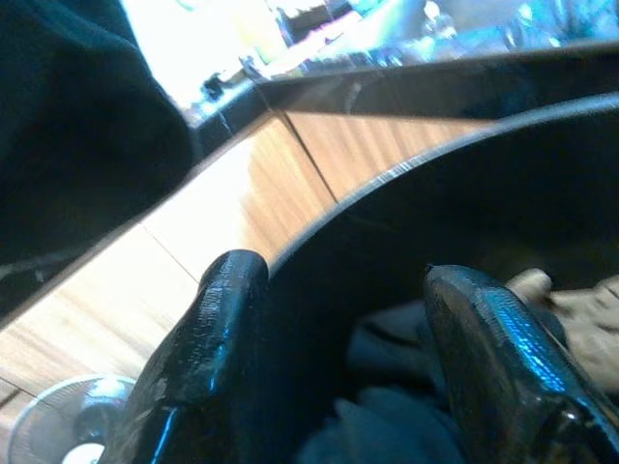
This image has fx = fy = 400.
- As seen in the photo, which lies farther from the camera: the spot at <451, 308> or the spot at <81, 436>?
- the spot at <81, 436>
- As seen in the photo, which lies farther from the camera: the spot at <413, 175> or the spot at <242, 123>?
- the spot at <242, 123>
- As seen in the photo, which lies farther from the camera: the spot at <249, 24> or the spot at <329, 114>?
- the spot at <249, 24>
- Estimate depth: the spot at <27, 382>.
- 92.4cm
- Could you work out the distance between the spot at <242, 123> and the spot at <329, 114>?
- 24.7cm
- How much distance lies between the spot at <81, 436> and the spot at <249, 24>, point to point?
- 107.6cm
